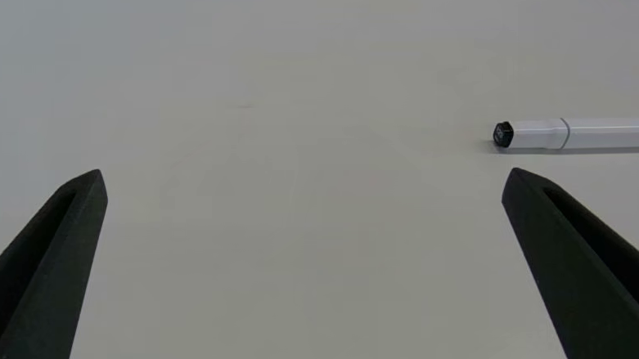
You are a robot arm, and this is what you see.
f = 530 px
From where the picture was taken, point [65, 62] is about 36.9 centimetres away.
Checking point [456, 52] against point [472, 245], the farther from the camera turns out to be point [456, 52].
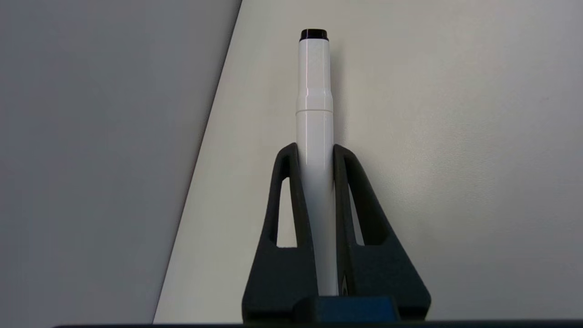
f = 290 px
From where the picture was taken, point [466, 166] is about 12.5 centimetres away.
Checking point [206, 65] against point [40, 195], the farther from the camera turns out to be point [206, 65].
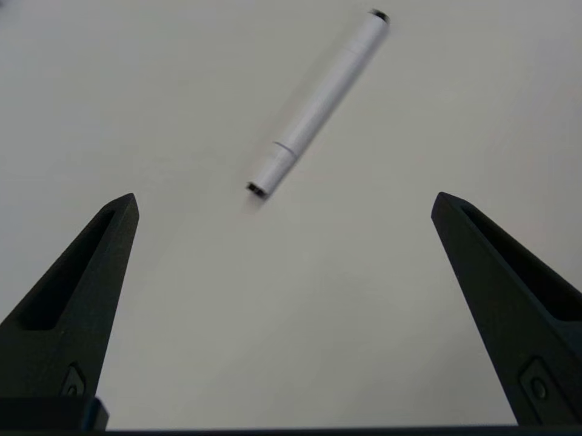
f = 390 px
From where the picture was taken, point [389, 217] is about 25.3 centimetres away.
